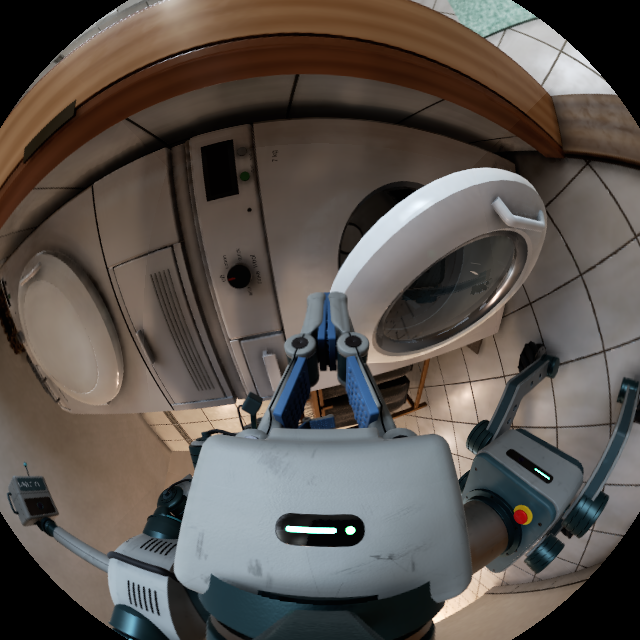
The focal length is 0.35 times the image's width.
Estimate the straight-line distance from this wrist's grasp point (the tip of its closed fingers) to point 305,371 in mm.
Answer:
47

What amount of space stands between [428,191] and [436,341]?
13.92 inches

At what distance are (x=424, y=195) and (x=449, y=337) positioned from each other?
36.4 centimetres

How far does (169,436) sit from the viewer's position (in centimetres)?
134.0

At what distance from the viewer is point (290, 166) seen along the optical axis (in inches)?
11.87

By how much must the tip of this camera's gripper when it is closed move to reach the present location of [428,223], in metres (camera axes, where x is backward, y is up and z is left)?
(-0.033, 0.085, -0.090)

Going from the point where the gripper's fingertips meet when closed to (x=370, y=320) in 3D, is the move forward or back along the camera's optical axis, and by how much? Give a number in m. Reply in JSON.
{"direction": "forward", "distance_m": 0.133}

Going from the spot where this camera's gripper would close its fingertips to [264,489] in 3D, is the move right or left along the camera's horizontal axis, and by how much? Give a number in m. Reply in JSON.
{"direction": "left", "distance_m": 0.018}

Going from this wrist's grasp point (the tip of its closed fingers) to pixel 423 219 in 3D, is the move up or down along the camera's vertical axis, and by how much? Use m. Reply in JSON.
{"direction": "up", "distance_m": 0.087}

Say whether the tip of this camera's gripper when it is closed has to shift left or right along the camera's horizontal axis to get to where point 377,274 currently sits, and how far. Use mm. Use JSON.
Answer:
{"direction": "right", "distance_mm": 51}

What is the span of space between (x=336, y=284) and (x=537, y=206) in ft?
0.933

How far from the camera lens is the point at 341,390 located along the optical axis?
0.967 m

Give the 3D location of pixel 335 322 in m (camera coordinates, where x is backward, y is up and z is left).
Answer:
(-0.113, -0.001, -0.008)

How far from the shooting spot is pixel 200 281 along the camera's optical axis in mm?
368

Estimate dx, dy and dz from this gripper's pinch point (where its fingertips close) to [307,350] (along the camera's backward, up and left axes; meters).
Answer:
(0.038, -0.013, 0.010)

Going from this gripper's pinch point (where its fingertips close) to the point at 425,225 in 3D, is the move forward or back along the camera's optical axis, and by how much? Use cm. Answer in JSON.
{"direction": "forward", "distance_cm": 3.4}

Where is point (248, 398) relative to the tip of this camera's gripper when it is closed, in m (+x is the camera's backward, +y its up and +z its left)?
(-0.145, -0.106, 0.101)

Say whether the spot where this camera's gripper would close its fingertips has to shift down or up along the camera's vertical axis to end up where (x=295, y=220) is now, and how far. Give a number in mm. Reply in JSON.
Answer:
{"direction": "up", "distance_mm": 164}

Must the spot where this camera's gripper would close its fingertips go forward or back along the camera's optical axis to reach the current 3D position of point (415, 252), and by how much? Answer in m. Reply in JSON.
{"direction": "forward", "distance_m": 0.052}

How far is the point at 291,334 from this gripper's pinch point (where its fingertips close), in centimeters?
30.5
